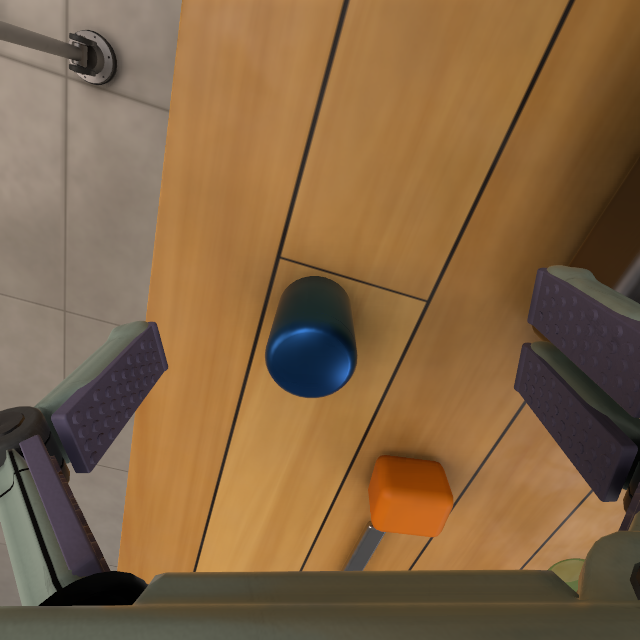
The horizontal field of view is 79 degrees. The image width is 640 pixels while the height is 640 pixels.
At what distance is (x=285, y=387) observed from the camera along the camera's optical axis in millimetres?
201

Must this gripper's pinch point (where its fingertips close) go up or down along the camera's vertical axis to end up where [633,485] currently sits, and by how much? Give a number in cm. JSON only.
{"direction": "down", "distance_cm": 3.2}

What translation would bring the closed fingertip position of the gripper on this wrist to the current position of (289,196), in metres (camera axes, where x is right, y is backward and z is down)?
(-0.024, -0.092, -0.077)

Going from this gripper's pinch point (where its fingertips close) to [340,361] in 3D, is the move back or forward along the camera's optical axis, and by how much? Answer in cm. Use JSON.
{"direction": "forward", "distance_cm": 6.3}

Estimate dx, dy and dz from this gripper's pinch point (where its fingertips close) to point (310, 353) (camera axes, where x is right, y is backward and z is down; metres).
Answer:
(-0.011, -0.062, 0.011)

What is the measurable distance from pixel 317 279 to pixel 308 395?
0.238ft

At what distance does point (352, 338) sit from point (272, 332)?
0.134 feet

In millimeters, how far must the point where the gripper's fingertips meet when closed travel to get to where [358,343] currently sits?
136

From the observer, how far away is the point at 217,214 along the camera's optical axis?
22.8 centimetres

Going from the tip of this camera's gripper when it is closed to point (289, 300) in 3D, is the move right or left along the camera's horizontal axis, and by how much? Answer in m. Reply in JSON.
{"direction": "left", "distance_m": 0.024}

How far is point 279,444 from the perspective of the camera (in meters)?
0.31

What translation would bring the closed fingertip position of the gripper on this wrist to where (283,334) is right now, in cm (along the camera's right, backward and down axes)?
(-2.4, -5.9, 0.1)

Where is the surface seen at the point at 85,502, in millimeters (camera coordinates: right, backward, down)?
(-895, -1480, 697)

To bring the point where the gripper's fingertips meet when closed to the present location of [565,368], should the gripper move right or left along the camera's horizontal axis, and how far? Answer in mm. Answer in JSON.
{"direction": "right", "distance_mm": 65}

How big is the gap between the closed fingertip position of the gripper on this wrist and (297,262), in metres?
0.12

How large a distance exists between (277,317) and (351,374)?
0.05 metres

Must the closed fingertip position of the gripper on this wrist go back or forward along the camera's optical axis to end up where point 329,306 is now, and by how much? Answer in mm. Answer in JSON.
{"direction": "forward", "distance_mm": 76}

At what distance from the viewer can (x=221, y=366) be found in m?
0.28

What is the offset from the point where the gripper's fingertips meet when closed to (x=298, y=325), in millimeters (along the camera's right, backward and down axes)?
(-17, -58, -3)

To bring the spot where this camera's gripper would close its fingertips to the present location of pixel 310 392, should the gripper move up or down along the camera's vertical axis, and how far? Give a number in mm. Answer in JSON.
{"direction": "down", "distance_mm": 32}
